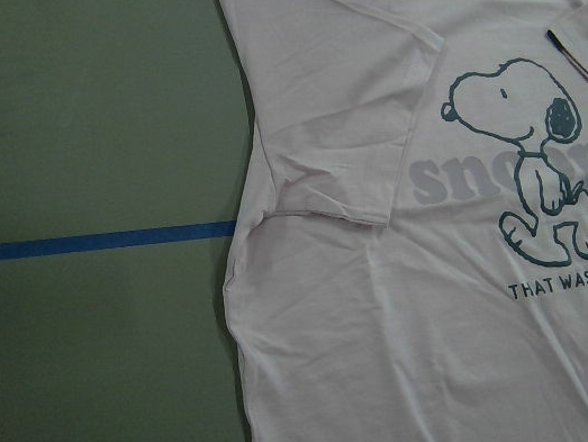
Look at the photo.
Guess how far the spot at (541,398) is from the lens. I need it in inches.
13.8 inches.
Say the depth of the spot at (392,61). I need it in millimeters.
403 millimeters.
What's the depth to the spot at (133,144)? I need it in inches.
13.5 inches.
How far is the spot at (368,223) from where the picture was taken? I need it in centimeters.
35.2 centimeters.
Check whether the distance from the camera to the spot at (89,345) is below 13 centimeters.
No.
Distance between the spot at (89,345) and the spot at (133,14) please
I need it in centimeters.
23.0 centimeters.
